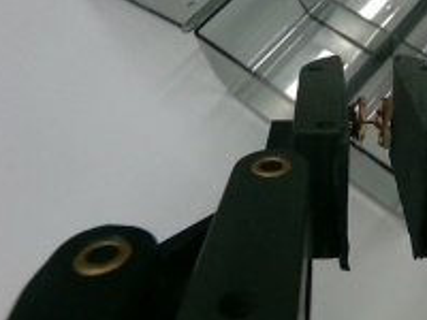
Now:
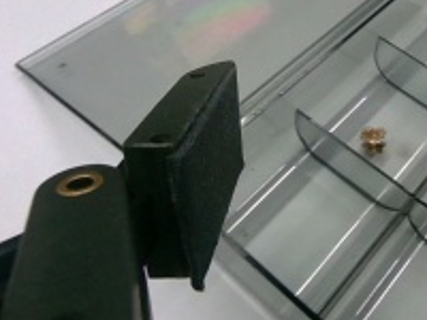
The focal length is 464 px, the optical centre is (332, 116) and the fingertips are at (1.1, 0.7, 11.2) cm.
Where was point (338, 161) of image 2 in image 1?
[333, 20]
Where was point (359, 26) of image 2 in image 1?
out of view
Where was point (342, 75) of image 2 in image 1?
out of view
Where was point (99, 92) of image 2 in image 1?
out of view
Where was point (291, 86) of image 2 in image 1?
out of view
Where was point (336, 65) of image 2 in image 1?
out of view
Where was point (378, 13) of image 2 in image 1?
out of view
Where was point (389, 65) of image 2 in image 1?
out of view
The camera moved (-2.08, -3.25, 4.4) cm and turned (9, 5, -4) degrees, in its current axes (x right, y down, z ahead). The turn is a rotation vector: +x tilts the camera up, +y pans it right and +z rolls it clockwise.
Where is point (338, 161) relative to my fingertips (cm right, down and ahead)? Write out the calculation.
In image 1: (333, 20)
Lens distortion: small
Corrected for the turn = (333, 20) rotated by (-9, -5, 4) degrees = (297, 93)
Shift in y = 93 − 161 = -68 px
Pixels from centre = 93 − 116 = -23 px
Depth = (focal length × move down − pixels from centre × move ahead) / shift = (464 × (-3.25) − (-23) × 4.4) / (-68) = (-1508 − (-101.2)) / (-68) = -1406.8 / (-68) = 20.7 cm
Right of the camera = (x − centre x) × depth / focal length = (338 − 332) × 20.7 / 464 = 0.3 cm
Down from the camera = (y − centre y) × depth / focal length = (161 − 116) × 20.7 / 464 = 2.0 cm
Offset = (right, down, depth) − fingertips = (0.3, 2.0, 20.7) − (1.1, 0.7, 11.2) = (-0.8, 1.3, 9.5) cm
Between the fingers? no
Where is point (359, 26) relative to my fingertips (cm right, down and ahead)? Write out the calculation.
In image 1: out of view, so can't triangulate
Depth by eye ≈ 20.1 cm
Right of the camera = (x − centre x) × depth / focal length = (359 − 332) × 20.1 / 464 = 1.2 cm
Down from the camera = (y − centre y) × depth / focal length = (26 − 116) × 20.1 / 464 = -3.9 cm
Offset = (right, down, depth) − fingertips = (1.2, -3.9, 20.1) − (1.1, 0.7, 11.2) = (0.1, -4.6, 8.9) cm
Between the fingers? no
